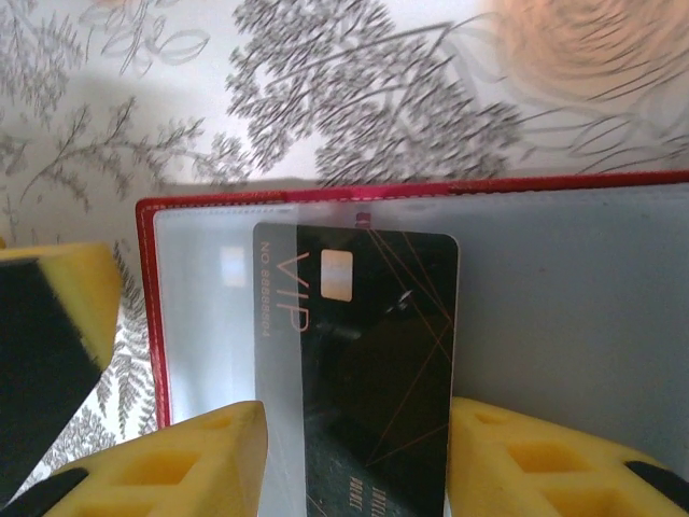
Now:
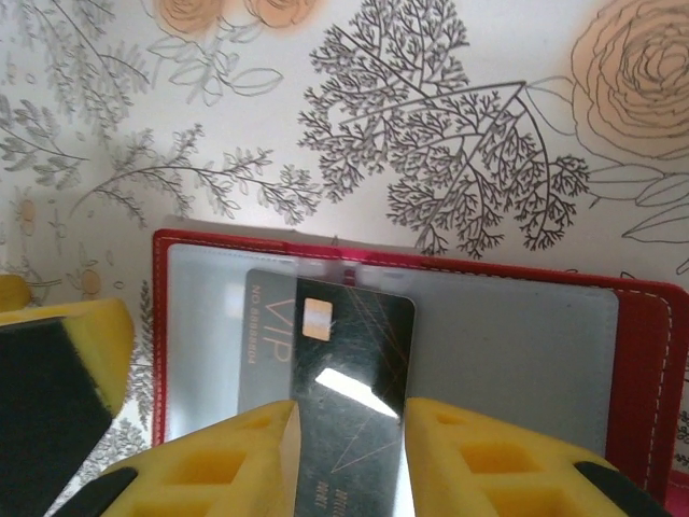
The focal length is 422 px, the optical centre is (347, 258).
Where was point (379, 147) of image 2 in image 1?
[305, 108]
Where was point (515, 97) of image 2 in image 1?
[440, 42]
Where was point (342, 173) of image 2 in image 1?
[271, 140]
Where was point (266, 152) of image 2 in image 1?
[197, 122]
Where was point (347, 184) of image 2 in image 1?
[276, 151]
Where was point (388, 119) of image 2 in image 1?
[312, 77]
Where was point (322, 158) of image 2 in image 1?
[250, 125]
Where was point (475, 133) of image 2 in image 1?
[399, 86]
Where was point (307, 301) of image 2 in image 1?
moved
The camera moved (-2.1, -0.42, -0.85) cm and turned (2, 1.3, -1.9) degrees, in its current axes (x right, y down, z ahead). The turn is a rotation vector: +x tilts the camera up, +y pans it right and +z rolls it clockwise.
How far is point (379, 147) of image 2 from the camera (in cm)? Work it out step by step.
Same point in image 1: (305, 108)
Lens distortion: small
Without the rotation = (305, 108) rotated by (-2, -1.3, 1.9) degrees = (301, 123)
Shift in x = 301 - 379 = -78 px
Pixels from centre = 301 - 347 = -46 px
Depth = (focal length · move right - pixels from centre · move ahead) / shift = (422 · (-2.1) - (-46) · (-0.85)) / (-78) = (-886.2 - 39.1) / (-78) = -925.3 / (-78) = 11.9 cm
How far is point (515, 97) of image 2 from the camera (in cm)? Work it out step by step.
Same point in image 1: (440, 42)
Lens distortion: small
Without the rotation = (440, 42) rotated by (-2, -1.3, 1.9) degrees = (435, 64)
Shift in x = 435 - 515 = -80 px
Pixels from centre = 435 - 347 = 88 px
Depth = (focal length · move right - pixels from centre · move ahead) / shift = (422 · (-2.1) - 88 · (-0.85)) / (-80) = (-886.2 - (-74.8)) / (-80) = -811.4 / (-80) = 10.1 cm
